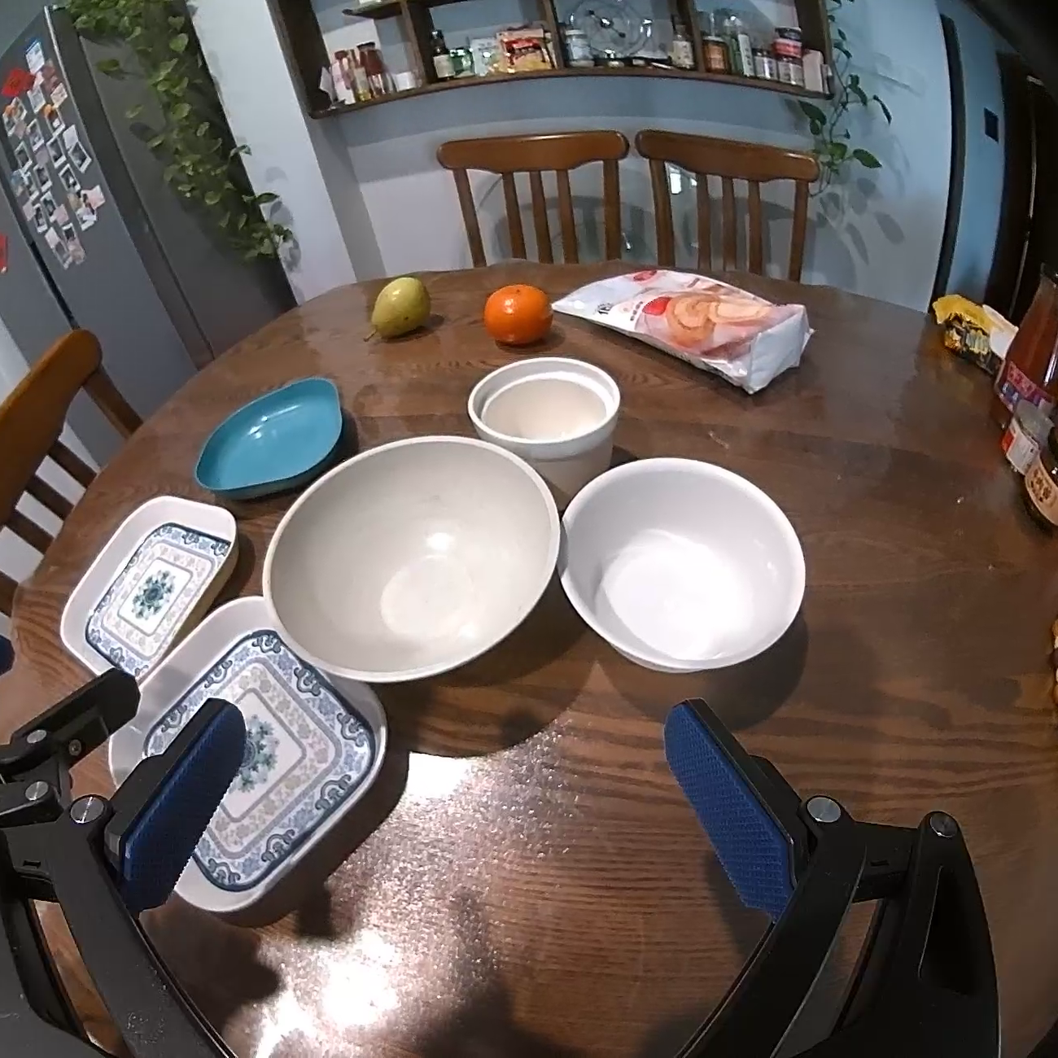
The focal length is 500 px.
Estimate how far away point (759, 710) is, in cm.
19.7
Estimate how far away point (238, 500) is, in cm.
36.7
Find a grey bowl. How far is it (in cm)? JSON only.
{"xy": [412, 552], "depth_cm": 28.2}
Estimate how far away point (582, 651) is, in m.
0.238
